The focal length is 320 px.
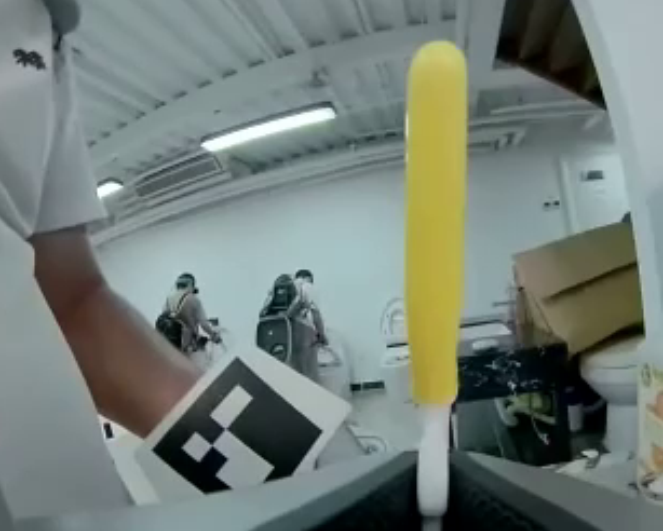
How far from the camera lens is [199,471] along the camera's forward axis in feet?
0.38

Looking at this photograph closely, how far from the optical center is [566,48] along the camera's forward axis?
1.75m

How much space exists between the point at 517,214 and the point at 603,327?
8.471 ft

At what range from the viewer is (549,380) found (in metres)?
0.81

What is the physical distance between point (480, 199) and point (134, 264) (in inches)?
189.35

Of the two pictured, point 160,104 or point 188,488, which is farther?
point 160,104

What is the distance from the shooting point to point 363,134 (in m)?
3.71

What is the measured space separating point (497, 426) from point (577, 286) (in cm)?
85.3

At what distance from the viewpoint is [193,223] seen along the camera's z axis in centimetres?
452.5

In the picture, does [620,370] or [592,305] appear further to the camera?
[592,305]

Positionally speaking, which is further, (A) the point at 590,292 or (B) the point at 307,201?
(B) the point at 307,201

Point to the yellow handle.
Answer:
[437, 221]

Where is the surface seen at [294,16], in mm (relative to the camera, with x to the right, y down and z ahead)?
(-336, -1634, 1989)

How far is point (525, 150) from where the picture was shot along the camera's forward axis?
3.14 metres

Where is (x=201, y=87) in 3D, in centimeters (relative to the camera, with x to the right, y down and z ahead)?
(-114.2, -146.9, 268.4)

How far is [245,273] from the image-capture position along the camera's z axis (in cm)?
417.4

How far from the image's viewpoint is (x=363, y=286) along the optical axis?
12.072 ft

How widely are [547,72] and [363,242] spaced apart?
2.48 m
